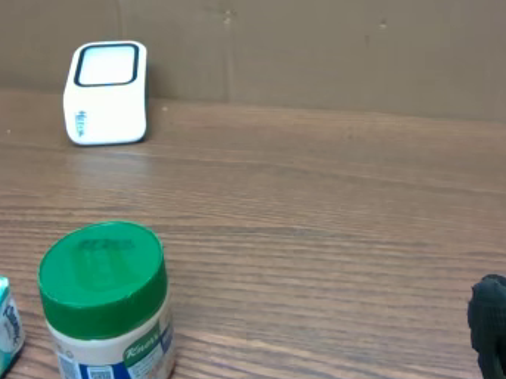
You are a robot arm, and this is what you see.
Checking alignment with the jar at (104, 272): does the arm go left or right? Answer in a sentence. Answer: Relative to the end effector, the jar at (104, 272) falls on the left.
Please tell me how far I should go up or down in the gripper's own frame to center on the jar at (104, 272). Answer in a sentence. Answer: In the gripper's frame, the vertical correction needed to align with the jar at (104, 272) is 10.2 cm down.
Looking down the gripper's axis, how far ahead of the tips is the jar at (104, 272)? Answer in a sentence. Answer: For the fingertips to be even with the jar at (104, 272), the arm must advance 12.0 cm.
